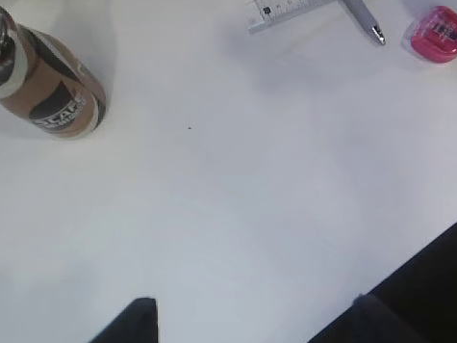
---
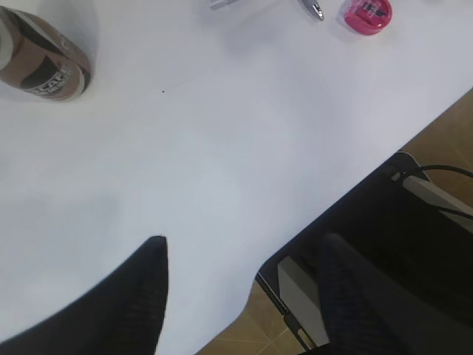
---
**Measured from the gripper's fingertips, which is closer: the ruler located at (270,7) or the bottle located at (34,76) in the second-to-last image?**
The bottle

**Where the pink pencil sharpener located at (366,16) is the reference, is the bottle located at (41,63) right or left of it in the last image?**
Left

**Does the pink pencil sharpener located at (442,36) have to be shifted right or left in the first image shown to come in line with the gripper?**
Left

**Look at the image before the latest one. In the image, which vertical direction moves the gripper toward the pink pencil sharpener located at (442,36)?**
Up

